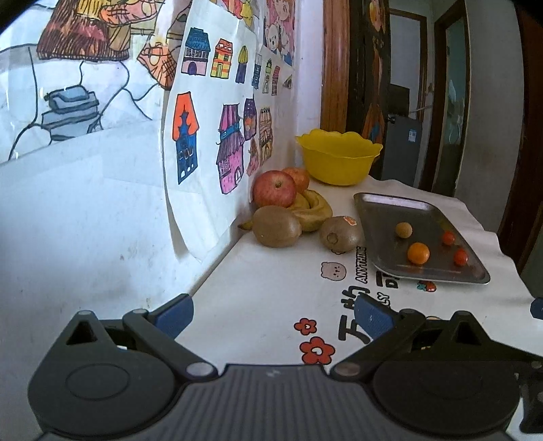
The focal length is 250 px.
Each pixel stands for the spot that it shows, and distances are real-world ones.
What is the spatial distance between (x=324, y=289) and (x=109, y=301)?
0.215 metres

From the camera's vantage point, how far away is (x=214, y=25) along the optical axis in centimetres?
18.1

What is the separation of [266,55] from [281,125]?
0.189m

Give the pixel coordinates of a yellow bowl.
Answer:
(338, 157)

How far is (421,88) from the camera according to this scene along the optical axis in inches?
72.57

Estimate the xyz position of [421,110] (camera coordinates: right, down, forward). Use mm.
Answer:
(1462, -1243, 1944)

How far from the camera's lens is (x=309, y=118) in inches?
26.38

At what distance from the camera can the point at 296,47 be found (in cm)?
52.8

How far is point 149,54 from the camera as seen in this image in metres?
0.129

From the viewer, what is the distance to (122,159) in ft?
0.460

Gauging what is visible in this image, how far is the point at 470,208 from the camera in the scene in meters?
1.238

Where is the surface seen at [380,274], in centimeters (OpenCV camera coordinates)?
(13.6, 4.8, 29.8)

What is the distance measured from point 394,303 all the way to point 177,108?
29.1 cm

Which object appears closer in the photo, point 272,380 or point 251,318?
point 272,380

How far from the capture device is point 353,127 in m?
0.871

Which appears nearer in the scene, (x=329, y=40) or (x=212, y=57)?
(x=212, y=57)

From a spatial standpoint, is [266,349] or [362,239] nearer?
[266,349]

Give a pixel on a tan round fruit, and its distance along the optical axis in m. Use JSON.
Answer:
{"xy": [403, 230], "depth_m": 0.373}

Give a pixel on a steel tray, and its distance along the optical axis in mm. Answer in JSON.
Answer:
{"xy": [384, 210], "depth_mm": 477}

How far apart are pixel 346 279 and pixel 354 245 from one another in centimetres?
5.7

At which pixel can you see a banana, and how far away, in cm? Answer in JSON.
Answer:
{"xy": [314, 210], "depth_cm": 37.3}
